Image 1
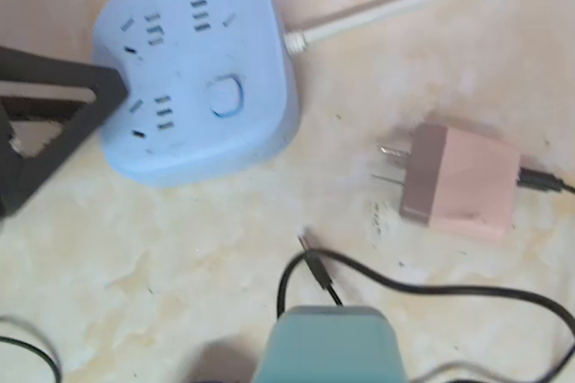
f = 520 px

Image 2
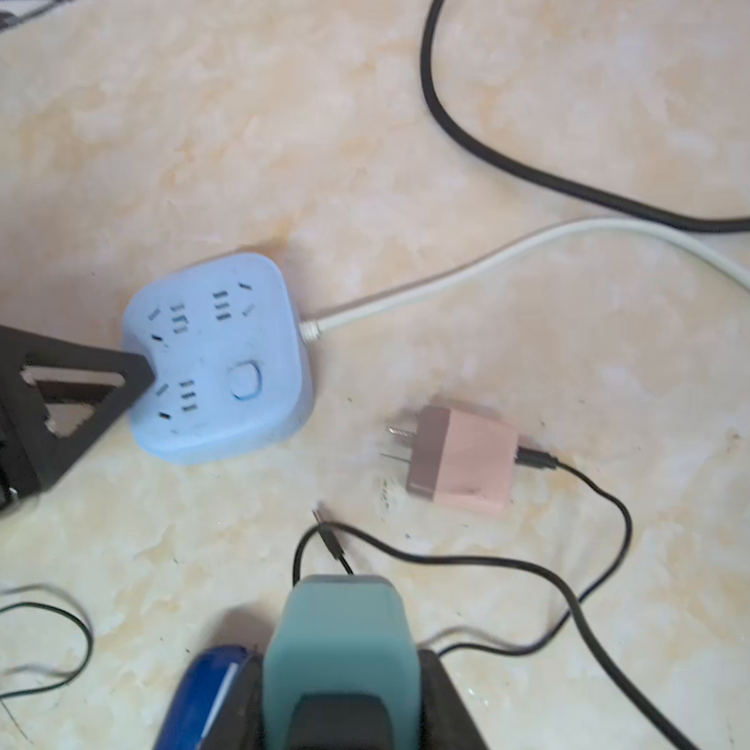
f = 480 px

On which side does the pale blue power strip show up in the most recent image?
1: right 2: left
2
